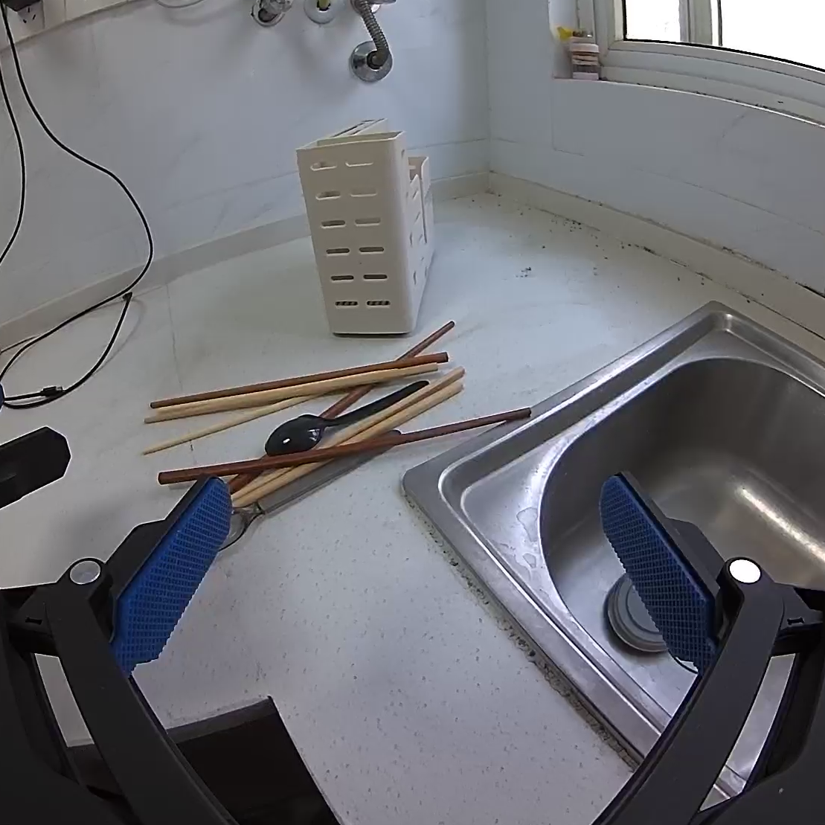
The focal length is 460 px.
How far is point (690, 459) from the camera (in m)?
0.396
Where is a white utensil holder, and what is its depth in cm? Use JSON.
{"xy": [370, 214], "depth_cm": 33.2}
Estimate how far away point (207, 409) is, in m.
0.326
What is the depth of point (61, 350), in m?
0.438
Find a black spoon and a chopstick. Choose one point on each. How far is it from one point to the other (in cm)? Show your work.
Black spoon: at (300, 432), depth ≈ 28.5 cm
Chopstick: at (432, 358), depth ≈ 34.3 cm
Gap across the image ≈ 9.9 cm
Depth gap = 34.3 − 28.5 = 5.8 cm
Distance = √(gap across the image² + depth gap²) = √(9.9² + 5.8²) = 11.5 cm
